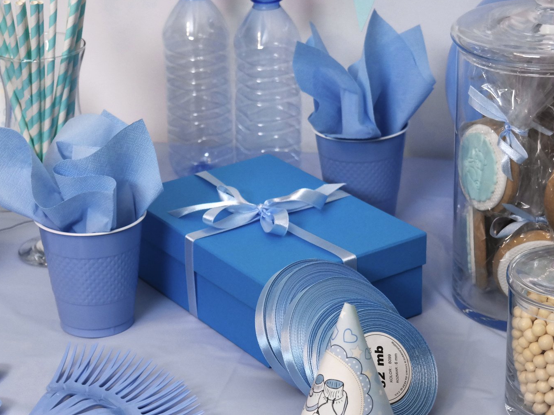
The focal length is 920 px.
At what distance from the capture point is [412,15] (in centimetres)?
131

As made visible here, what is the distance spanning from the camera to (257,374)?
2.89 feet

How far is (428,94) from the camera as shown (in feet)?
3.64

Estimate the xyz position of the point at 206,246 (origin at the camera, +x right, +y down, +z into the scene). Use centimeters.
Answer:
(-7, 4, 95)

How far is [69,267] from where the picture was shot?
2.99ft

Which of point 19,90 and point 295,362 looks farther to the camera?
point 19,90

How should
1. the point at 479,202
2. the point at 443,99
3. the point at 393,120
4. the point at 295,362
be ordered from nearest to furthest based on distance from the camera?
the point at 295,362, the point at 479,202, the point at 393,120, the point at 443,99

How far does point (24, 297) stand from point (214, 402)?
0.30m

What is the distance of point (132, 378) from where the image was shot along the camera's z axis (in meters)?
0.84

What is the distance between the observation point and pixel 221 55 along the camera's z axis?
136 centimetres

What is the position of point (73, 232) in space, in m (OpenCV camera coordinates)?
(-0.20, 0.02, 0.91)

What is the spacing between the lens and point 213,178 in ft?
3.61

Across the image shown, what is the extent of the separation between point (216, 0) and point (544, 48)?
0.65 meters

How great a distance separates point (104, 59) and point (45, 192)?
2.00 ft

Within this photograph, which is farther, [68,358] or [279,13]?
[279,13]

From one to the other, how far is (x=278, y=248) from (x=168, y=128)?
512mm

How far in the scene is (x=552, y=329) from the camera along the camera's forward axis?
29.0 inches

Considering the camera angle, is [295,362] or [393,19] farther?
[393,19]

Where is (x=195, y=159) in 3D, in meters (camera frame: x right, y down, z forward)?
(-0.12, -0.07, 1.37)

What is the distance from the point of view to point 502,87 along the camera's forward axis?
0.90m

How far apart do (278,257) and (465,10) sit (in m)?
0.54

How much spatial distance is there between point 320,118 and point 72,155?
1.10 feet

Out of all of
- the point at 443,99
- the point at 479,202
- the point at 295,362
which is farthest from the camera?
the point at 443,99
